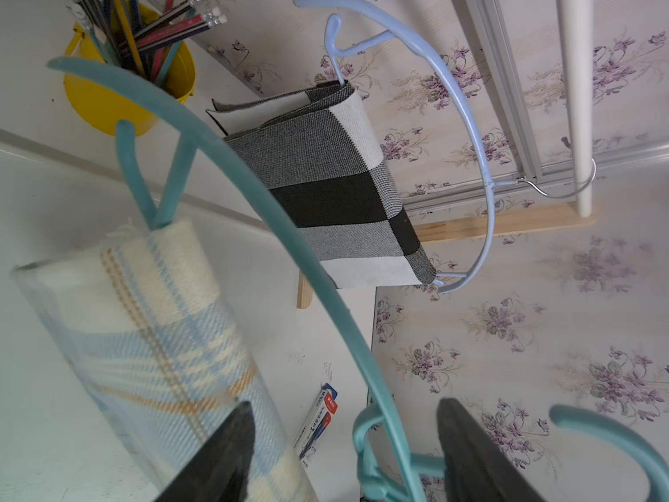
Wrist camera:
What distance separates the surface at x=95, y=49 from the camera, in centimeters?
Roughly 27.8 cm.
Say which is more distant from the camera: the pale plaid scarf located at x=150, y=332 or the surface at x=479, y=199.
The surface at x=479, y=199.
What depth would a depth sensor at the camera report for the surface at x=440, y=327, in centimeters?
Roughly 76.4 cm.
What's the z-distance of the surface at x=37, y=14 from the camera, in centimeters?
Roughly 33.8 cm.
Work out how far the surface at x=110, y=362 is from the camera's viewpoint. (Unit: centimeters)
Roughly 18.1 cm.
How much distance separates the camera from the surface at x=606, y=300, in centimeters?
Roughly 57.0 cm.
